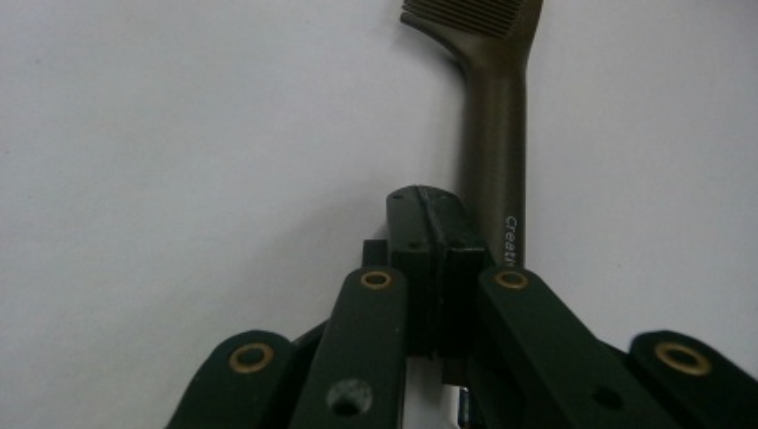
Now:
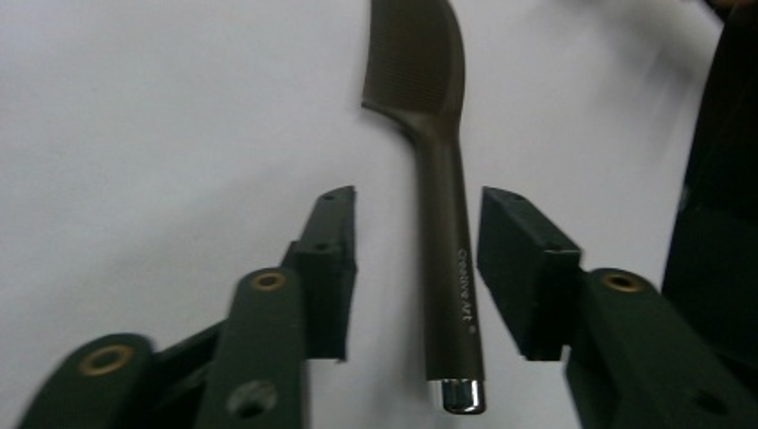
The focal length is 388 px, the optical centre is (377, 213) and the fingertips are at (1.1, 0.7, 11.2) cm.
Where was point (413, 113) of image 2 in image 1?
[468, 35]
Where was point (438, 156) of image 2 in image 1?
[493, 92]
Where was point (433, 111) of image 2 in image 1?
[495, 35]
